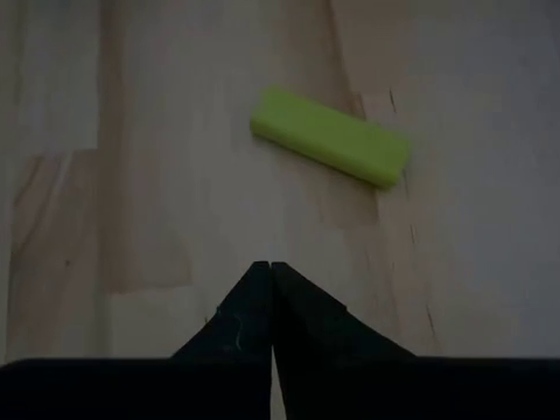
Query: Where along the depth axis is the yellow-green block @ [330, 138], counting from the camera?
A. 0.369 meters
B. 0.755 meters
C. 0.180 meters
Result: C
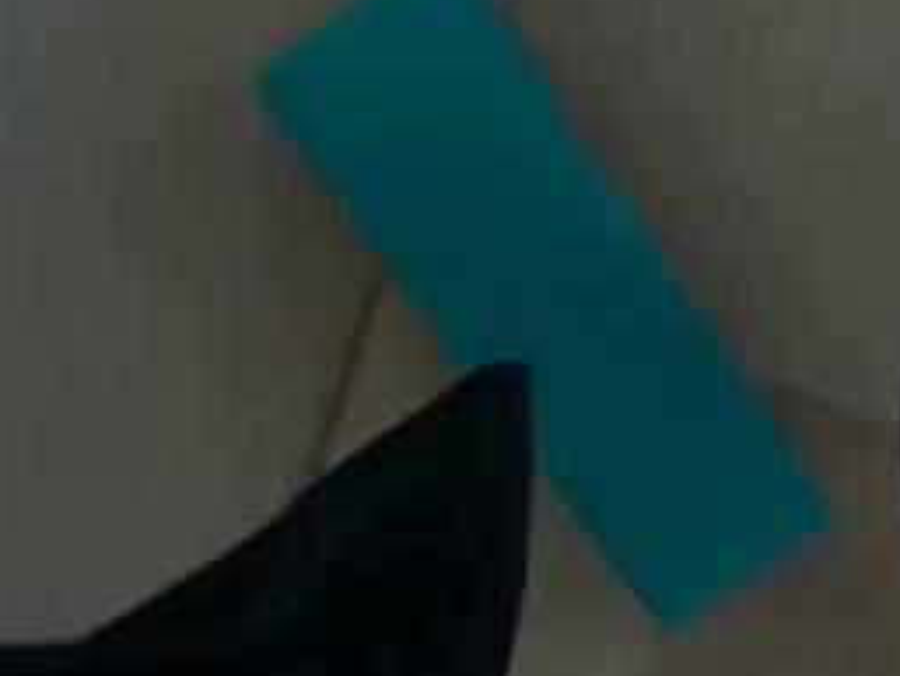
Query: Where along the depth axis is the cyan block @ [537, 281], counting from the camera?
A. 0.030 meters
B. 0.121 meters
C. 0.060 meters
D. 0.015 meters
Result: B
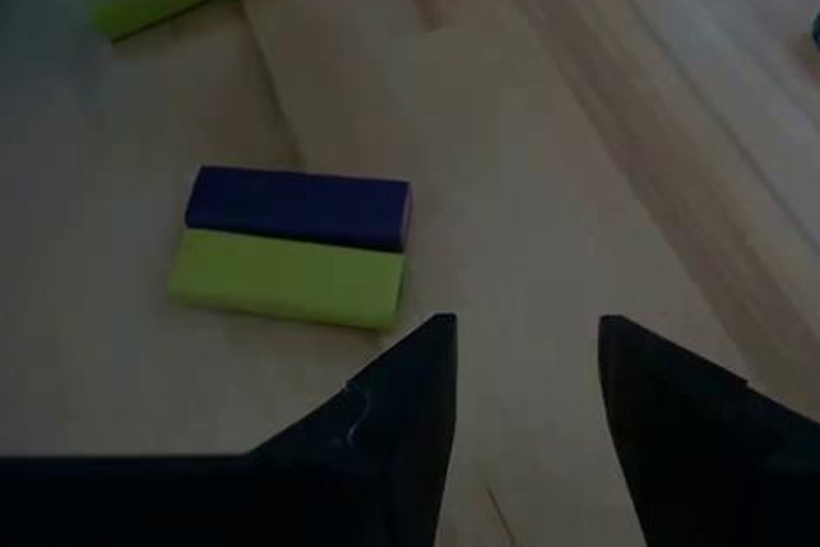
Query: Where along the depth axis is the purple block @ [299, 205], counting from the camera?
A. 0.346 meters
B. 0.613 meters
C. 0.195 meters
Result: C
